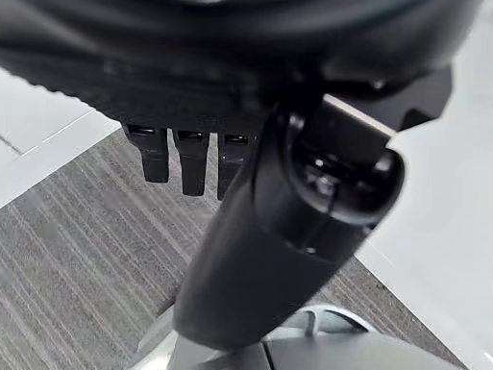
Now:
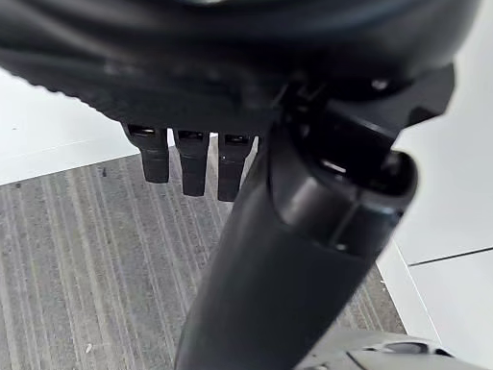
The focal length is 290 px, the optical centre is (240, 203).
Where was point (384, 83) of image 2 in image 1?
on the gripper
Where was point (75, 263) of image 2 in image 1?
[5, 328]
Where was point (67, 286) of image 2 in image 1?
[6, 353]
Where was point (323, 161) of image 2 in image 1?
on the gripper
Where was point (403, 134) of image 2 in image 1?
hidden
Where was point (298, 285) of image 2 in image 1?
on the gripper
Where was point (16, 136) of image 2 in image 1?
out of view
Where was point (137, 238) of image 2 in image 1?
[60, 276]
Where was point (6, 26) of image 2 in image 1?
on the gripper
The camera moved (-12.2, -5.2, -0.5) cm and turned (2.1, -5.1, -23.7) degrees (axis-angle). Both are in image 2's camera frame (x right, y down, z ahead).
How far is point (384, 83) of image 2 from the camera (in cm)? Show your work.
Same point in image 1: it moves with the camera, so can't triangulate
Depth ~ 5.4 cm
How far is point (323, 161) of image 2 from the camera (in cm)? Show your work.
Same point in image 1: it moves with the camera, so can't triangulate
Depth ~ 5.3 cm
